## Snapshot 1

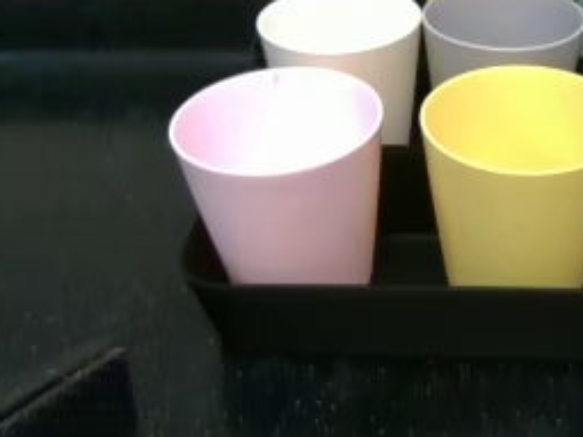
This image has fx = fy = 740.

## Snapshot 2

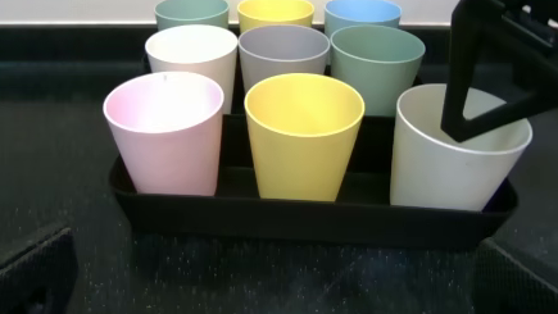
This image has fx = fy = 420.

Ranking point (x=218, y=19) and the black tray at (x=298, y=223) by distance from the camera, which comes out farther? point (x=218, y=19)
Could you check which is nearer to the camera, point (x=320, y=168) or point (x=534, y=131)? point (x=320, y=168)
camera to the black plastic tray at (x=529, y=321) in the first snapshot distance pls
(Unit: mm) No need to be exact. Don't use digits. two hundred fifty-eight millimetres
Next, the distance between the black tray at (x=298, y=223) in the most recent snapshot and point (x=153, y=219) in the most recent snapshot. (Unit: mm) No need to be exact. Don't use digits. ninety-eight millimetres
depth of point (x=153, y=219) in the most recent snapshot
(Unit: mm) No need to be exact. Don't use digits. two hundred eighty-one millimetres
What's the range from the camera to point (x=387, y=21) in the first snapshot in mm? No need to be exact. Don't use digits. three hundred sixty-nine millimetres
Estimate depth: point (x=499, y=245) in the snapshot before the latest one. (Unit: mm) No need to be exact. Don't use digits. two hundred fifty-seven millimetres
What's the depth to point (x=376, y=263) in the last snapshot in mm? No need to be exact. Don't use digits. two hundred eighty-two millimetres
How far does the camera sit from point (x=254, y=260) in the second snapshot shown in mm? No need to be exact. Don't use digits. two hundred eighty millimetres
